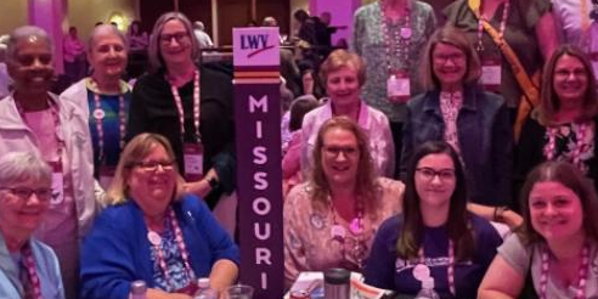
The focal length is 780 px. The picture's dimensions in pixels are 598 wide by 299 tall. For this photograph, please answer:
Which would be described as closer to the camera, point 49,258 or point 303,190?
point 49,258

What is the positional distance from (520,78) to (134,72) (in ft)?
9.64

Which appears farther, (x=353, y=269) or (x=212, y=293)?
(x=353, y=269)

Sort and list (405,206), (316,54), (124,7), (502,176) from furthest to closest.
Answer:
(124,7) → (316,54) → (502,176) → (405,206)

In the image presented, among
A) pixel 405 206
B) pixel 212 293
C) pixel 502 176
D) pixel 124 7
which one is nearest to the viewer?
pixel 212 293

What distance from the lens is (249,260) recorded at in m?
2.33

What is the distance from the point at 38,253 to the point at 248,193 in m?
0.76

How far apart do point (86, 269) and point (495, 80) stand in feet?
6.29

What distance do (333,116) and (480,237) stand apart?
1.09 m

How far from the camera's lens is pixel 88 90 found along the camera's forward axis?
11.5 feet

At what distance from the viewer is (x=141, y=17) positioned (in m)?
17.5

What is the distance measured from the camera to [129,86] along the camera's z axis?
3713 mm

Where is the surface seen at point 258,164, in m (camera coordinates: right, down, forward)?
(-0.11, 0.04, 2.19)

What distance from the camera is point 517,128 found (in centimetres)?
352

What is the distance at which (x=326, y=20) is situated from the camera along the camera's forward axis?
10.7m

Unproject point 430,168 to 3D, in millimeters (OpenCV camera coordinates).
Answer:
(459, 66, 2701)

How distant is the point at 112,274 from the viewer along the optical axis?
2.73m

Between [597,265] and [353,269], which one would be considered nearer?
[597,265]

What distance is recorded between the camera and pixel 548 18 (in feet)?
11.3

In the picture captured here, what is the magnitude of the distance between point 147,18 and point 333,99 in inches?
577

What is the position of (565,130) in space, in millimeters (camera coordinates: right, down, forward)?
(1043, -74, 2994)

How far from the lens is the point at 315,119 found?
3646 millimetres

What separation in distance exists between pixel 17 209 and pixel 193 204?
735mm
